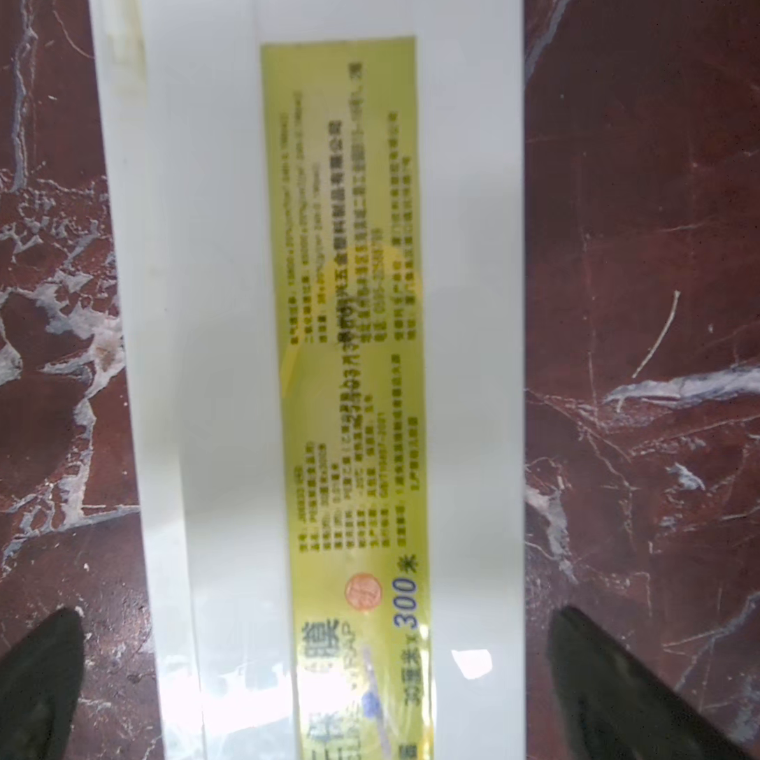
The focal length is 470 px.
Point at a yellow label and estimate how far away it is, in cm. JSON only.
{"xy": [340, 91], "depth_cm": 9.3}
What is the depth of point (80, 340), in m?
0.202
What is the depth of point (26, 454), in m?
0.212
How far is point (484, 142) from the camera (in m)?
0.093
